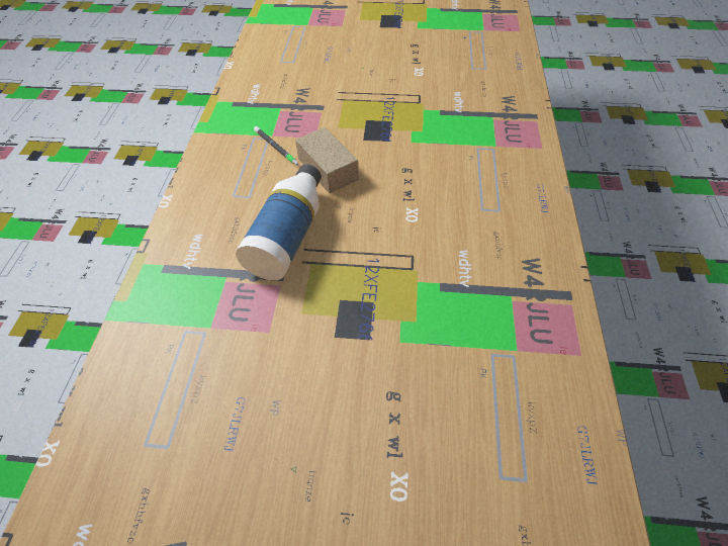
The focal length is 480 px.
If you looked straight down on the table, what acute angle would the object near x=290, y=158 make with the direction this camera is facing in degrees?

39

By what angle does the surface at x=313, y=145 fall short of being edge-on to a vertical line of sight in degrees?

90

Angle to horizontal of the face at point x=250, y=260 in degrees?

90

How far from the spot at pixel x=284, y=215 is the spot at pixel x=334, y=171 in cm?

11

